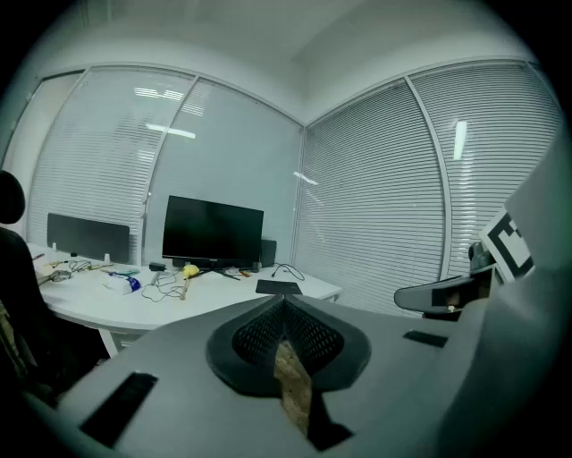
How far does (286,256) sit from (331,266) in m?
0.468

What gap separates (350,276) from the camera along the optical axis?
85.2 cm

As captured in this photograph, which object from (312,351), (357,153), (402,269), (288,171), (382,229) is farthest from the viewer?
(288,171)

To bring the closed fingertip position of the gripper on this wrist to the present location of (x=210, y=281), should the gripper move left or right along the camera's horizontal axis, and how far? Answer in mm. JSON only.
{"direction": "left", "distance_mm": 417}

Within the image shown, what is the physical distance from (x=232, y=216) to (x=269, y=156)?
27.93 inches

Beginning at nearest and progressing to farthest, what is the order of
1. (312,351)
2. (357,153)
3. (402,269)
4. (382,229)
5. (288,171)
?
(312,351) → (402,269) → (382,229) → (357,153) → (288,171)

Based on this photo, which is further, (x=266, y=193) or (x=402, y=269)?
(x=266, y=193)

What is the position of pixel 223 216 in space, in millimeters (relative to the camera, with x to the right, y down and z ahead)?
(-371, -78, 780)

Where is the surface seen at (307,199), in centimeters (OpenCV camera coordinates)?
(22.0, -29.3, 129.5)

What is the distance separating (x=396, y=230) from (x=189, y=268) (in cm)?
120.6

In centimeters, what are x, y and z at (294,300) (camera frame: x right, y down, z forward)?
(0.8, 5.4, 9.7)

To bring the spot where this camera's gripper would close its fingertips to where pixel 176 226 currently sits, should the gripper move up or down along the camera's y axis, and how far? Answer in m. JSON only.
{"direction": "up", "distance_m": 0.070}

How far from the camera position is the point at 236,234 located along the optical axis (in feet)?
2.699

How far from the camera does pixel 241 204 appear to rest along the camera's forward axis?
1.034m

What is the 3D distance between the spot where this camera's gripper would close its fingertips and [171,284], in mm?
712

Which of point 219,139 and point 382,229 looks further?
point 219,139

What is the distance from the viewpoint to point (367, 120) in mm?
801

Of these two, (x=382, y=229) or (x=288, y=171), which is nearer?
(x=382, y=229)

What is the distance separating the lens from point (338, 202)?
100.6 centimetres

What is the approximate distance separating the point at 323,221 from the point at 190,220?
37.84 inches

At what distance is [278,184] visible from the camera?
1.227 m

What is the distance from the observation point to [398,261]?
625 mm

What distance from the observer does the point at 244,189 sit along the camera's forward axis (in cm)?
104.0

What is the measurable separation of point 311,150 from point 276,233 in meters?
0.955

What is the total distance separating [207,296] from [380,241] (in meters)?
0.974

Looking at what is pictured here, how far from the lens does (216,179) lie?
35.79 inches

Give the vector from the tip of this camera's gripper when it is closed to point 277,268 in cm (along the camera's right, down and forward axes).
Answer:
(-7.1, 29.4, 105.7)
